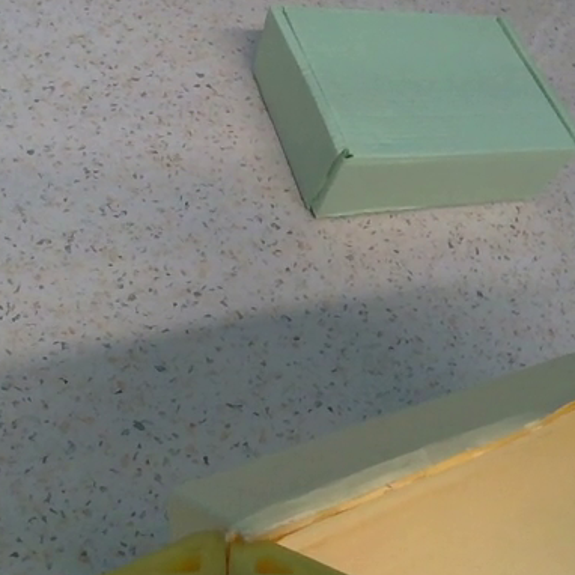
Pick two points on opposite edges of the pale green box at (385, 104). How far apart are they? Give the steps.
Real size ≈ 15.7 cm
Edges: (270, 114), (549, 90)
Apparent size = √((549 - 270)² + (114 - 90)²) = 280 px
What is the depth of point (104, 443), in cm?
22.3
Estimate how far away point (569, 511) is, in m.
0.138
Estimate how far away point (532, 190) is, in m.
0.332
